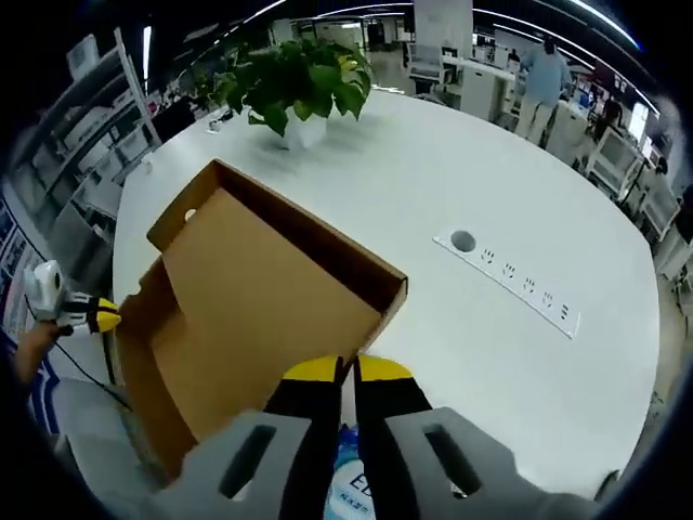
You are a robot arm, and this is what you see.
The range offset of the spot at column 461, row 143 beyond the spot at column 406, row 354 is twenty-four centimetres.
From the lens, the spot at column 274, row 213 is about twenty centimetres away.
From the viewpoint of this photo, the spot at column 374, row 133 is fifty-four centimetres away.
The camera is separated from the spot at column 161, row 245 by twenty-four centimetres.
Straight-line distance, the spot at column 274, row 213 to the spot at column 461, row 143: fifty-three centimetres.
